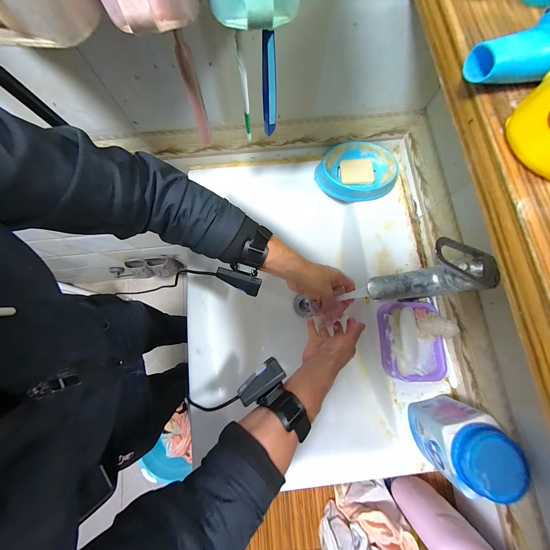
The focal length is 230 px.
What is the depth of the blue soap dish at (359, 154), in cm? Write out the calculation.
Edge pixels: (314, 172), (398, 172)
Physical size ≈ 16.5 cm
Size in the image = 398 − 314 = 84 px
Distance = focal length × physical size / size in the image = 230 × 16.5 / 84 = 45.2 cm
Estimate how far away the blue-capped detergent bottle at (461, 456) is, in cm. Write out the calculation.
Edge pixels: (419, 401), (519, 500)
Physical size ≈ 19.7 cm
Size in the image = √((519 − 419)² + (500 − 401)²) = 141 px
Distance = focal length × physical size / size in the image = 230 × 19.7 / 141 = 32.1 cm
